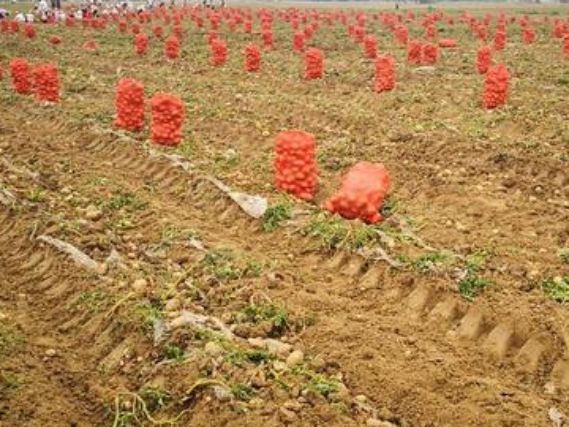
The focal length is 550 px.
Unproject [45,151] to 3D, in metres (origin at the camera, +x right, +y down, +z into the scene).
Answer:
(-3.75, -1.01, 9.19)

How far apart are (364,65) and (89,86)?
8369mm

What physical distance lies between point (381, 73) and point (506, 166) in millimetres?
6114

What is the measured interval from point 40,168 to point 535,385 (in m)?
7.01

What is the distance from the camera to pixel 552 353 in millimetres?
4165

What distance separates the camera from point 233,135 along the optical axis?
33.3ft

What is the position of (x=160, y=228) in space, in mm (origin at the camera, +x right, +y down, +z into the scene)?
(-1350, 154, 6329)

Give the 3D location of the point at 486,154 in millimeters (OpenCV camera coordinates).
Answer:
(3141, -918, 8261)

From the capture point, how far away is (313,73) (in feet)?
51.3

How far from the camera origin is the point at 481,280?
4986mm

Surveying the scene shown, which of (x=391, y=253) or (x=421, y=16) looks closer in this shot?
(x=391, y=253)

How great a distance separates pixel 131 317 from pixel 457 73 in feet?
44.4

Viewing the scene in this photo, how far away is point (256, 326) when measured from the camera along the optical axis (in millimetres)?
4416

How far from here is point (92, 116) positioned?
11.4 m

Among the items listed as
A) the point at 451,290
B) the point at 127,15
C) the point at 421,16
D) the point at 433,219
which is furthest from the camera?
the point at 421,16

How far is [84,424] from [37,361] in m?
0.83

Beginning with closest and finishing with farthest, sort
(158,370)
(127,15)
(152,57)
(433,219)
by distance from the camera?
(158,370) → (433,219) → (152,57) → (127,15)

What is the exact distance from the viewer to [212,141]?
982 cm

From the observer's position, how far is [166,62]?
19657 mm

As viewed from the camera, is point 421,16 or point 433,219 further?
point 421,16

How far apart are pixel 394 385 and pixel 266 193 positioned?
12.3ft

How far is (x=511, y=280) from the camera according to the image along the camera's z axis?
5051mm

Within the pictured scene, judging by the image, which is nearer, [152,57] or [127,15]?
[152,57]
